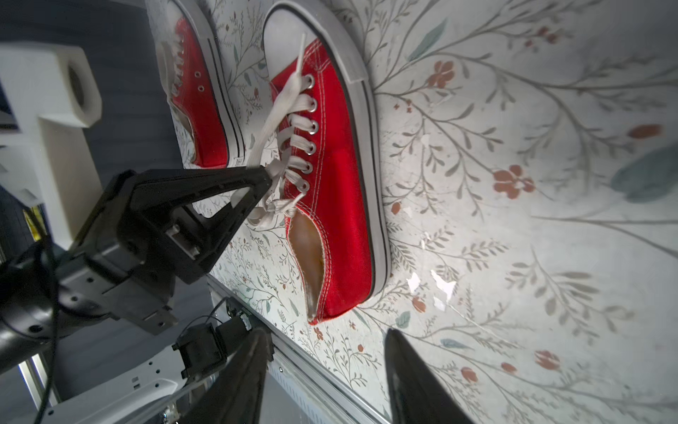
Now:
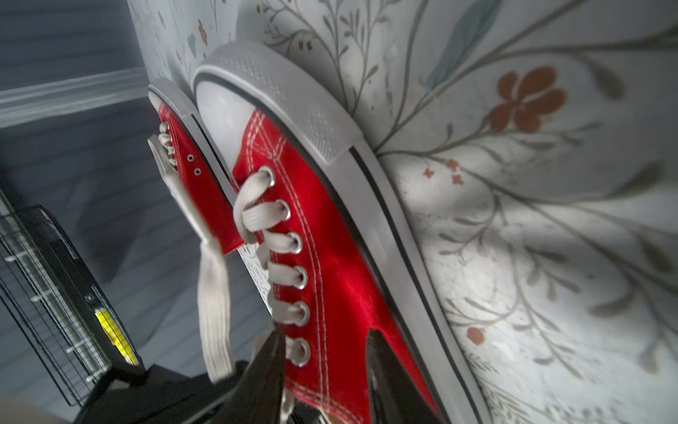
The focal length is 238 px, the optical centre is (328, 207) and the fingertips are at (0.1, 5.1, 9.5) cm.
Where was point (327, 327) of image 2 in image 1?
[321, 178]
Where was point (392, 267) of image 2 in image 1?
[366, 157]
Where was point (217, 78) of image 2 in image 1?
[295, 11]
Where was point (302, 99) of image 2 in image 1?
[344, 44]
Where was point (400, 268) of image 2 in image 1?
[369, 156]
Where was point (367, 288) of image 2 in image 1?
[349, 165]
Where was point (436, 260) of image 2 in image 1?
[386, 161]
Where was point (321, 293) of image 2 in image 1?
[321, 160]
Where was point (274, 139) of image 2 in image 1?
[323, 59]
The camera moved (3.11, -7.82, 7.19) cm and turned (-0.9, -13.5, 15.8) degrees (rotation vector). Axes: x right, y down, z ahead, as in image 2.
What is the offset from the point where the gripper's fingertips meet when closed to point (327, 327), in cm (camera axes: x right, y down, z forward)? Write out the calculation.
Same point in image 1: (321, 178)
Lens distortion: small
Corrected for the turn = (321, 178) rotated by (0.9, 13.5, -15.8) degrees = (369, 169)
Shift in y = 169 - 327 = -158 px
Pixels from centre = 169 - 207 = -38 px
Depth = (focal length * move down - pixels from centre * move ahead) / shift = (238 * (-7.82) - (-38) * 7.19) / (-158) = (-1861.16 - (-273.22)) / (-158) = -1587.94 / (-158) = 10.1 cm
Right of the camera ~ 0.0 cm
Down from the camera ~ 4.7 cm
Offset = (right, down, depth) - fingertips = (0.0, 4.7, 10.1) - (0.1, 5.1, 9.5) = (-0.1, -0.4, 0.6) cm
Would closing now pinch that exact spot? maybe
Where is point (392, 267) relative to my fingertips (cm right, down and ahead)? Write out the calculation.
Same point in image 1: (366, 157)
Lens distortion: small
Corrected for the turn = (366, 157) rotated by (0.9, 13.5, -15.8) degrees = (409, 133)
Shift in y = 133 - 267 = -134 px
Pixels from centre = 133 - 207 = -74 px
Depth = (focal length * move down - pixels from centre * move ahead) / shift = (238 * (-7.82) - (-74) * 7.19) / (-134) = (-1861.16 - (-532.06)) / (-134) = -1329.1 / (-134) = 9.9 cm
Right of the camera ~ 2.7 cm
Down from the camera ~ 2.3 cm
Offset = (right, down, depth) - fingertips = (2.7, 2.3, 9.9) - (0.1, 5.1, 9.5) = (2.6, -2.8, 0.4) cm
Would closing now pinch that exact spot? no
